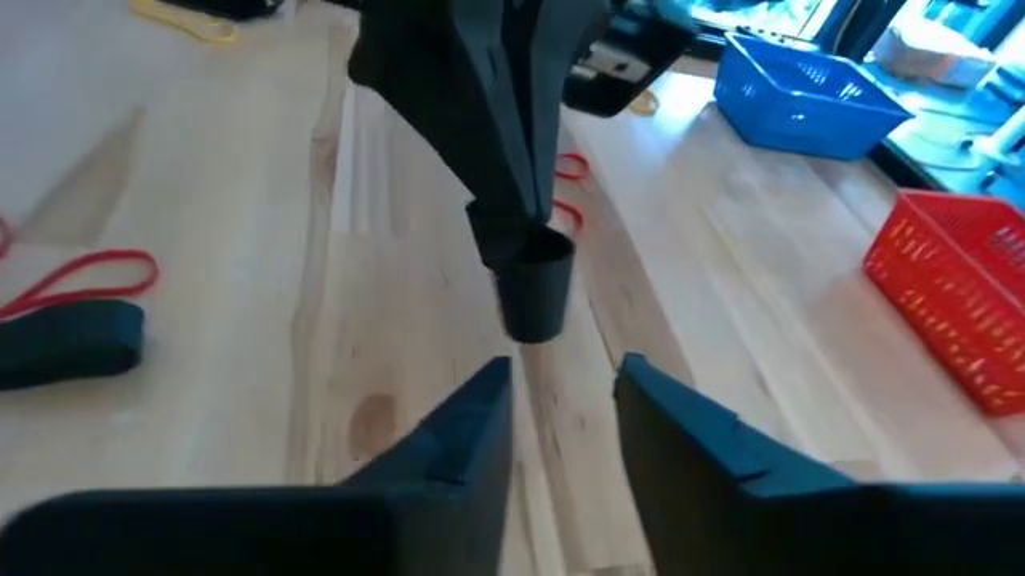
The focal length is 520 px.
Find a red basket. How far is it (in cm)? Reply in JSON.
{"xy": [945, 261], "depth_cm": 31.0}
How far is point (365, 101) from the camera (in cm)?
35.4
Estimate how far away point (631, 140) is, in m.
0.41
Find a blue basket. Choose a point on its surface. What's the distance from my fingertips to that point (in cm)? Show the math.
Where the fingertips would meet: pixel (573, 377), depth ~ 10.9 cm
Blue basket: pixel (803, 104), depth ~ 43.1 cm
Ahead = object depth - fingertip depth = 43.1 - 10.9 = 32.2 cm
Right of the fingertips ~ 22.3 cm
Down from the fingertips ~ -17.2 cm
Total distance = sqrt(ahead**2 + right**2 + down**2) = sqrt(32.2**2 + 22.3**2 + (-17.2)**2) = 42.8 cm
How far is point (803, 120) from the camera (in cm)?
44.4
